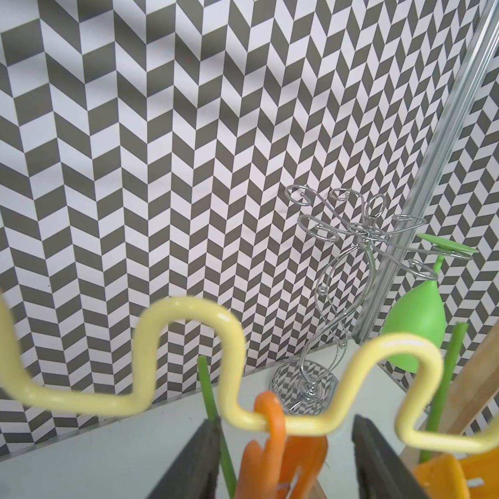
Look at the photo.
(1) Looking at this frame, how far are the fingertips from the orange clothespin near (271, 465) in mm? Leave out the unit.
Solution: 19
